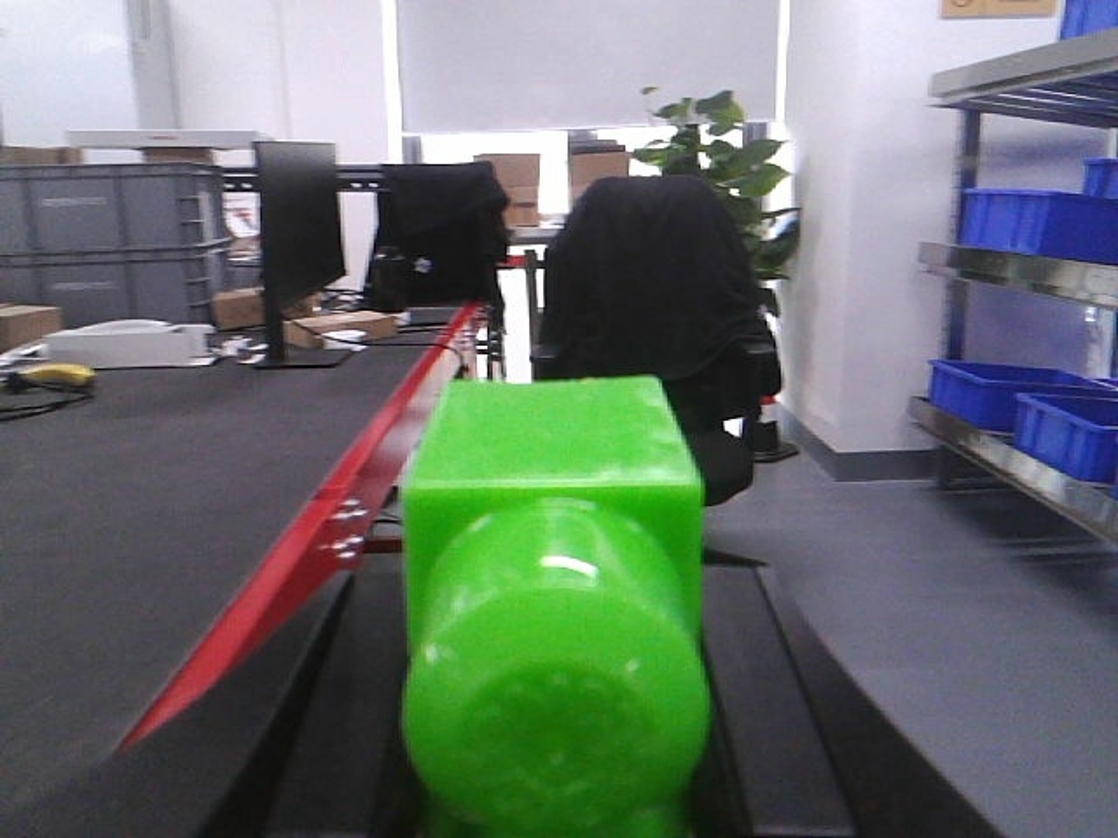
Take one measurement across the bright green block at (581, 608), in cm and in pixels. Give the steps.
Actual size ≈ 3.0 cm
Edge pixels: (407, 608), (701, 608)
Size in the image = 701 - 407 = 294 px
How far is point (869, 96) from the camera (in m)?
2.789
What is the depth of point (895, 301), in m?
2.910
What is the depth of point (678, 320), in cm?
230.1
